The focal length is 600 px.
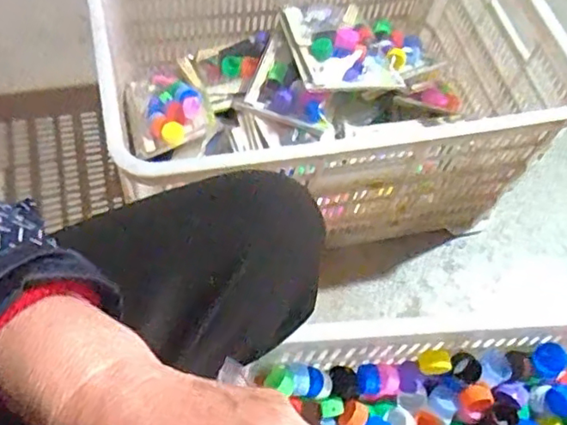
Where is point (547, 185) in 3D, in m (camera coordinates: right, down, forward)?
(0.452, -0.046, 1.038)

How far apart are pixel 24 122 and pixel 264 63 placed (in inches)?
16.74

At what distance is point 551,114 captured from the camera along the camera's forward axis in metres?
0.72

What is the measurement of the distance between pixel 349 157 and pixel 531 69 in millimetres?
320

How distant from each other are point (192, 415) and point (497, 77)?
2.754 ft

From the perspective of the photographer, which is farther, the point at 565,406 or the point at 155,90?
the point at 155,90

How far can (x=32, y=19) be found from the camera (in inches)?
43.38

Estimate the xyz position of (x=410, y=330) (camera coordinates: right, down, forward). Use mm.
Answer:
(120, 113, 573)

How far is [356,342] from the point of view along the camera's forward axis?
1.879 ft

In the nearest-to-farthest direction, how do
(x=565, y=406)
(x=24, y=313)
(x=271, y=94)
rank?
(x=24, y=313)
(x=565, y=406)
(x=271, y=94)

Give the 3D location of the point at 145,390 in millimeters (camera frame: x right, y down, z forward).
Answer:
(-53, 69, 230)

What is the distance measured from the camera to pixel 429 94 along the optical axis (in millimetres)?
961

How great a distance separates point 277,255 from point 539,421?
37.6 centimetres

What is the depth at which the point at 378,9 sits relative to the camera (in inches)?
38.75

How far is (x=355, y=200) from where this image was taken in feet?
2.69

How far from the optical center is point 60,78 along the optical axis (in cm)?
105.4

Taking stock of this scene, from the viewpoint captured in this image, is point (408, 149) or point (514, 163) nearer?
point (408, 149)

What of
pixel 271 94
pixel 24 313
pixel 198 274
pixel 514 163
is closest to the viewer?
pixel 24 313

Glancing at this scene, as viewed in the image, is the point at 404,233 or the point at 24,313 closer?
the point at 24,313

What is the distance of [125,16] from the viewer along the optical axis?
91.2 centimetres

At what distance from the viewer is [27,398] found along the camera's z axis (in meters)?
0.23

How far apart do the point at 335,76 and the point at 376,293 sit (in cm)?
33.0

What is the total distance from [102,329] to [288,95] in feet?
2.25
